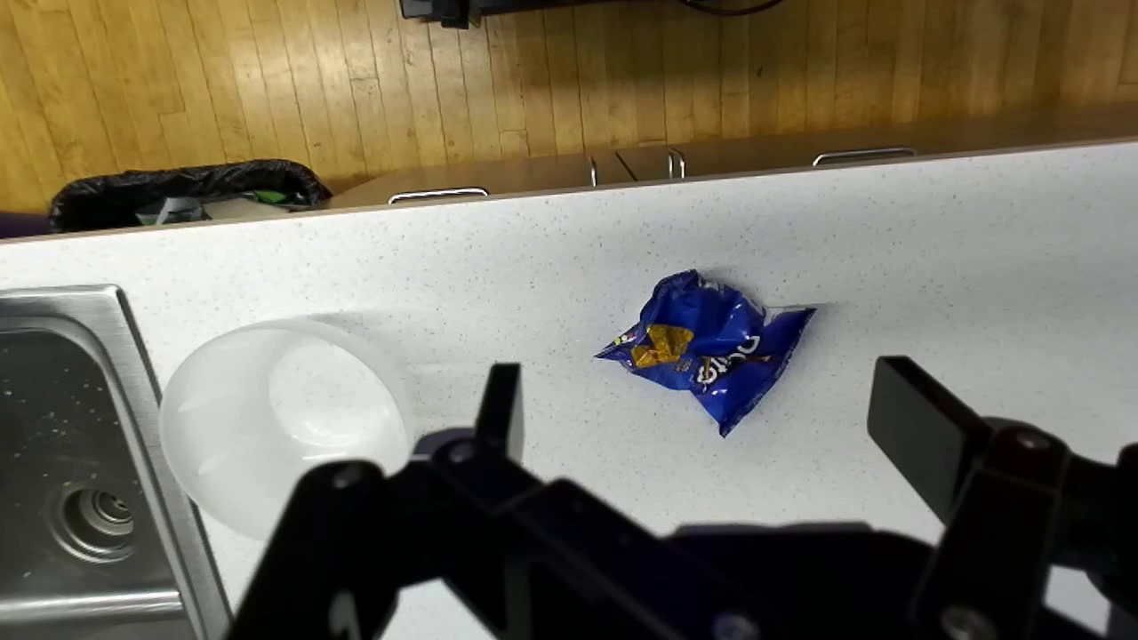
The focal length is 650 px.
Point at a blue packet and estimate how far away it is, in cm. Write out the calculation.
Position in the image: (705, 345)
Endpoints: (651, 298), (777, 378)
Size in pixels = √((777 - 651)² + (378 - 298)²) = 149 px
Real size ≈ 12.6 cm
Distance = focal length × real size / size in pixels = 650 × 12.6 / 149 = 55.0 cm
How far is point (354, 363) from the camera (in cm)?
59.1
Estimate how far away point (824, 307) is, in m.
0.58
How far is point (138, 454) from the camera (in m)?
0.62
